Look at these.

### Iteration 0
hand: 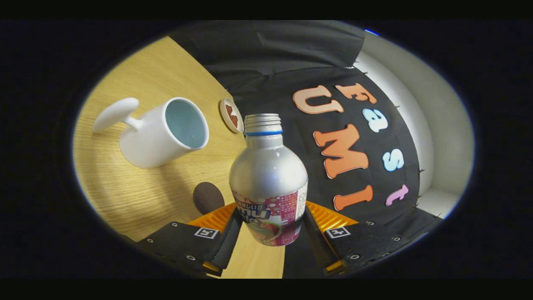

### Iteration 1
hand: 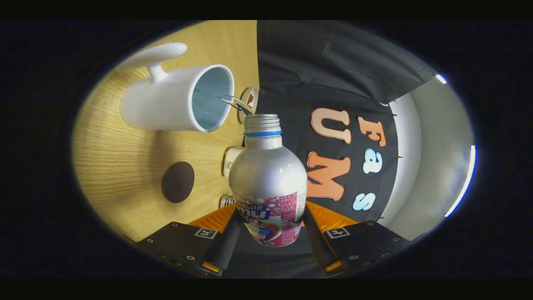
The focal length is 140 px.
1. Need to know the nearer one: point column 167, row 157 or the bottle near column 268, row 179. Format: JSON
{"value": "bottle near column 268, row 179"}
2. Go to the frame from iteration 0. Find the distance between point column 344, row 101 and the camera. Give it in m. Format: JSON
{"value_m": 0.790}
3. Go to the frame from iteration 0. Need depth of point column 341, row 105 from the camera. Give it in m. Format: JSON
{"value_m": 0.792}
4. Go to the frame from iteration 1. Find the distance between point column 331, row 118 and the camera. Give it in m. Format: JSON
{"value_m": 0.823}
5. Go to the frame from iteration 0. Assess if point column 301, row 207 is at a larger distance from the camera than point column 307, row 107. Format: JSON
{"value": false}
